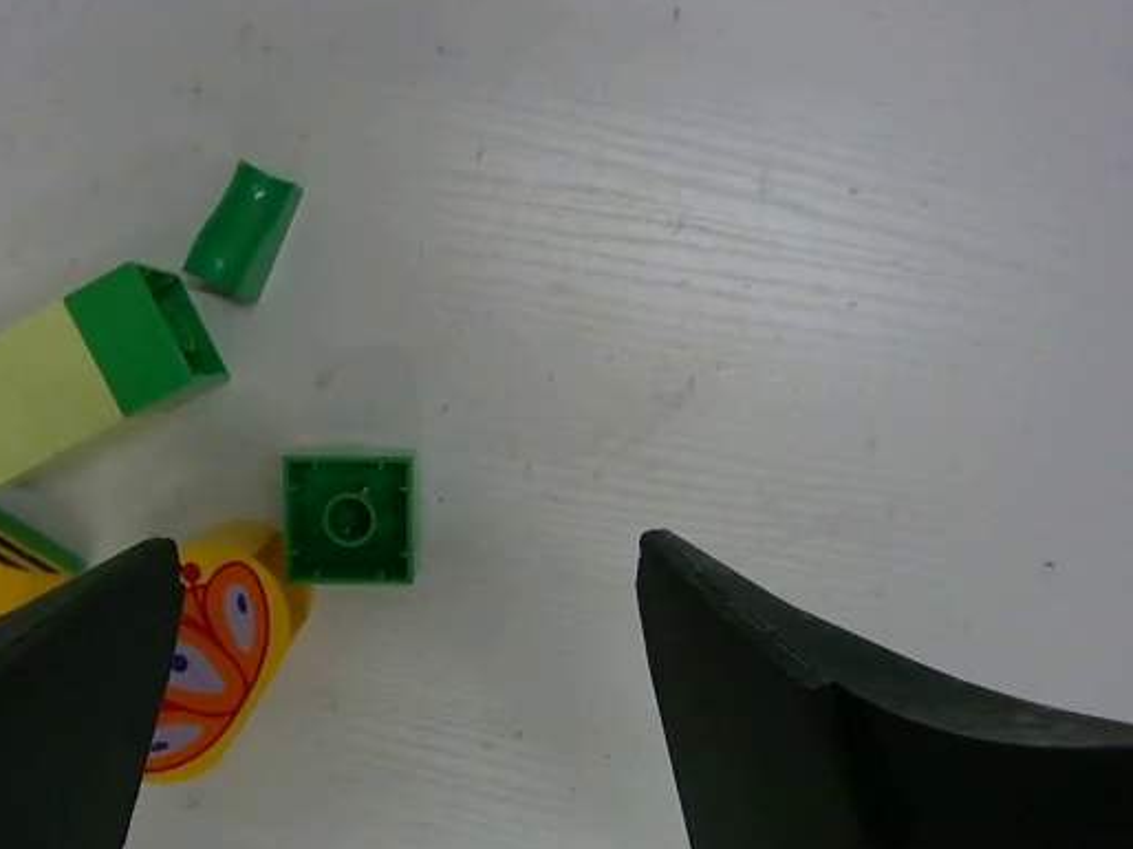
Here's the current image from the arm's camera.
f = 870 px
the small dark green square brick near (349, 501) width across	32 millimeters
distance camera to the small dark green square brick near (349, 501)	218 millimeters
